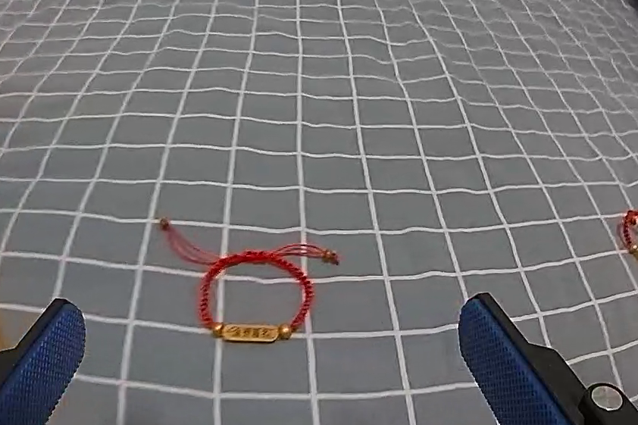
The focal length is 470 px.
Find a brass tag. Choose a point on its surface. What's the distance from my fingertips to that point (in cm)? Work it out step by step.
Where the fingertips would meet: at (269, 298), depth ≈ 13.1 cm
Brass tag: at (237, 334), depth ≈ 24.2 cm
Forward = object depth - fingertip depth = 24.2 - 13.1 = 11.1 cm
Right of the fingertips ≈ -1.8 cm
Down from the fingertips ≈ 5.0 cm
Distance = √(forward² + right² + down²) = √(11.1² + (-1.8)² + 5.0²) = 12.3 cm
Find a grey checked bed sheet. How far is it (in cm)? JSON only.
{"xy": [406, 74], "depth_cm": 44.1}
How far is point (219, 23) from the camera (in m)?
0.497
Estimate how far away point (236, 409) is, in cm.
21.5
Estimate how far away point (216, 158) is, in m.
0.343
